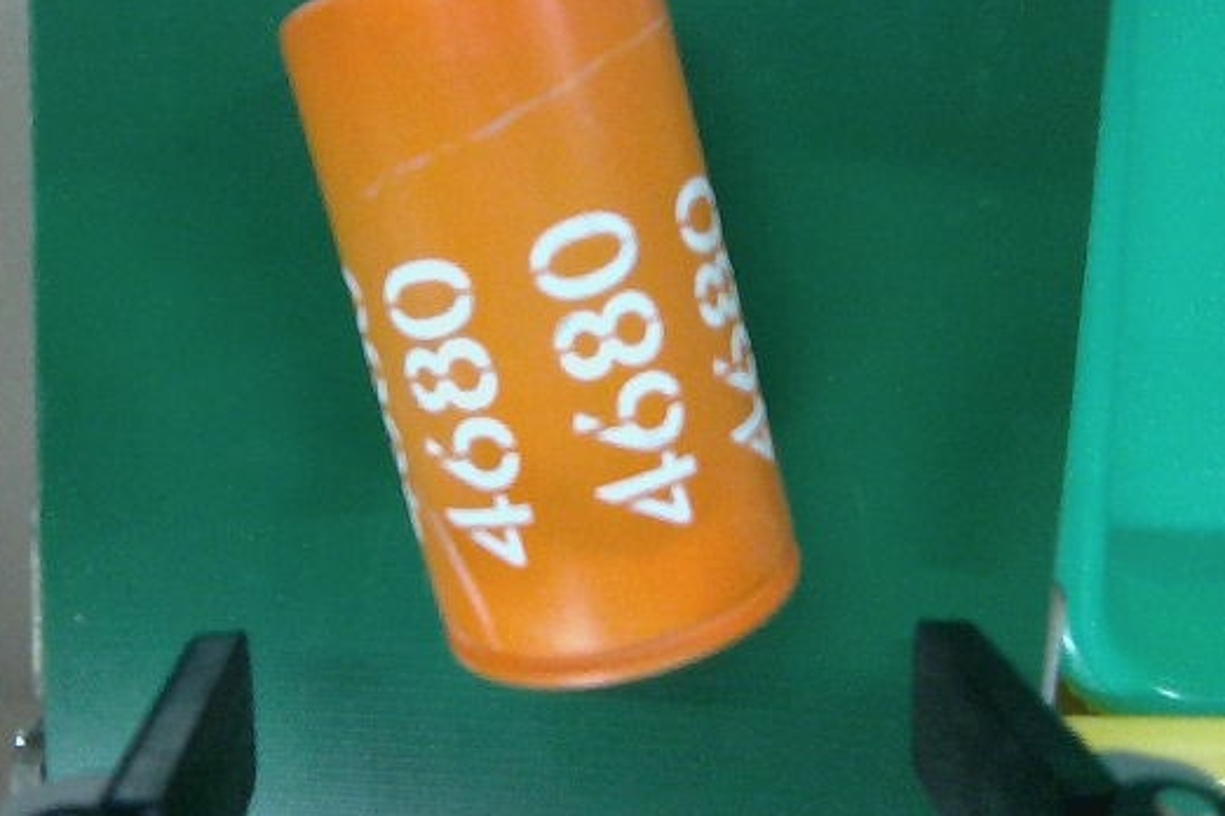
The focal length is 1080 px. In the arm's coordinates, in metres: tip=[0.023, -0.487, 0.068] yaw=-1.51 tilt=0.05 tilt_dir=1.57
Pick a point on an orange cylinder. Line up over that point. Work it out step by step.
Orange cylinder: at (536, 294)
Spot straight below the gripper: (577, 651)
Gap right in the image ≈ -0.004 m
Gap up in the image ≈ 0.059 m
Image right, in the arm's axes = (cos(yaw), sin(yaw)) = (cos(-1.51), sin(-1.51)) = (0.061, -0.998)
Image up, in the arm's axes = (-sin(yaw), cos(yaw)) = (0.998, 0.061)
Move = gap right × image right + gap up × image up = -0.004 × (0.061, -0.998) + 0.059 × (0.998, 0.061) = (0.059, 0.008) m
Target = tip + move = (0.023, -0.487) + (0.059, 0.008) = (0.082, -0.479) m
Length of the move = √(0.059² + 0.008²) = 0.060 m
Lined up already (within 0.02 m)? 0.060 ≥ 0.02, so no
